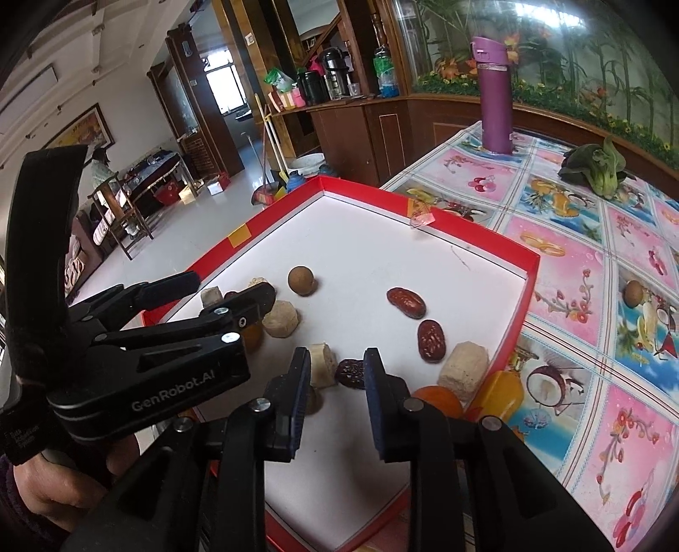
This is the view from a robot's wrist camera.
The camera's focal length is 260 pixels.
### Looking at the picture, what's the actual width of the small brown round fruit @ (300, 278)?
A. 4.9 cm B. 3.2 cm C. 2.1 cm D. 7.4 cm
C

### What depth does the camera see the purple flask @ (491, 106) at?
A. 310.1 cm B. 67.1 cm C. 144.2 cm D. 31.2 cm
D

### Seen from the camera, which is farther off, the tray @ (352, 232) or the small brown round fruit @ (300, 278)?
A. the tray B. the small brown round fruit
A

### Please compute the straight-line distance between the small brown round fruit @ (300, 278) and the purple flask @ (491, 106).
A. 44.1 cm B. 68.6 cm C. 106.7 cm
A

